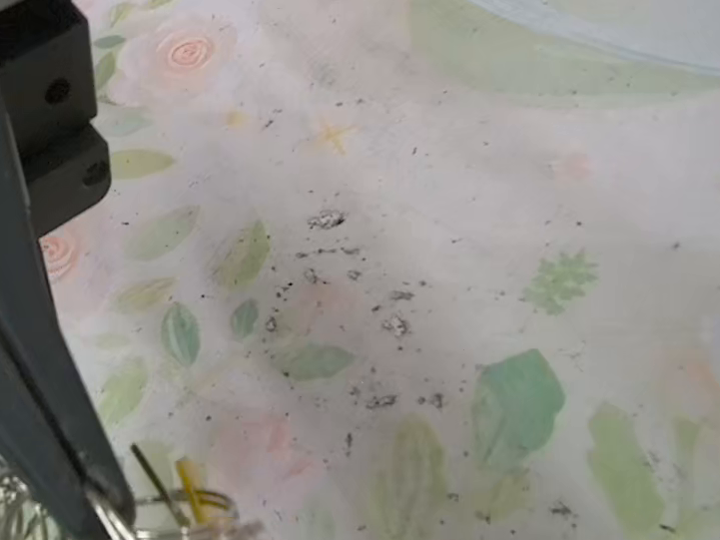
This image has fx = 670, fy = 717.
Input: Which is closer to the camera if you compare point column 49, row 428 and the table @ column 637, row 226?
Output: point column 49, row 428
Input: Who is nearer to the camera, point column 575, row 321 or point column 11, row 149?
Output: point column 11, row 149
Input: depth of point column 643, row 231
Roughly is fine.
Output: 35 cm
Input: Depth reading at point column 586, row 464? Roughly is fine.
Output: 29 cm
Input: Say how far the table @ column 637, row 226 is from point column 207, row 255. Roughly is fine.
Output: 19 cm
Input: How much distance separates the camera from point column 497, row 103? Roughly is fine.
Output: 41 cm
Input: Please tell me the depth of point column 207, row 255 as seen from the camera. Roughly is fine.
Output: 36 cm
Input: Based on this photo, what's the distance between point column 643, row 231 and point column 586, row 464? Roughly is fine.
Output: 11 cm
